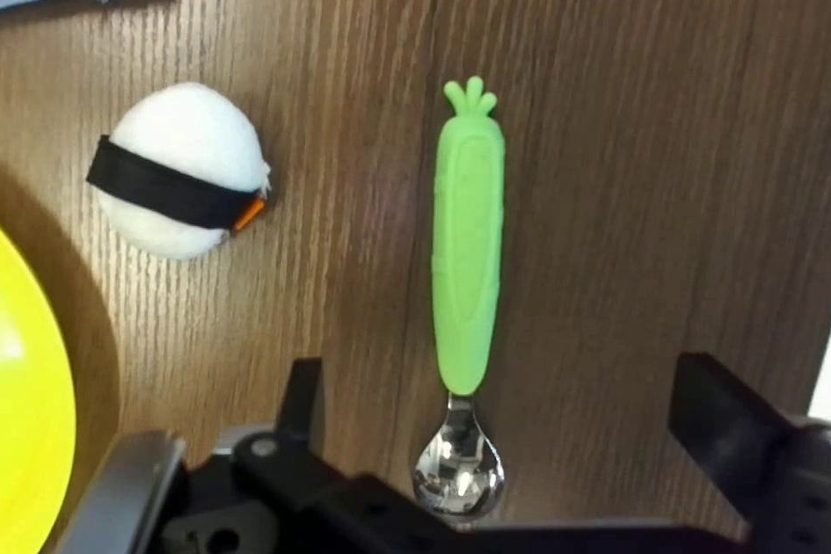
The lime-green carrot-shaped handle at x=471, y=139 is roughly 0.02 metres across.
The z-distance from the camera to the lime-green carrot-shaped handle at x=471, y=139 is 0.18 metres.
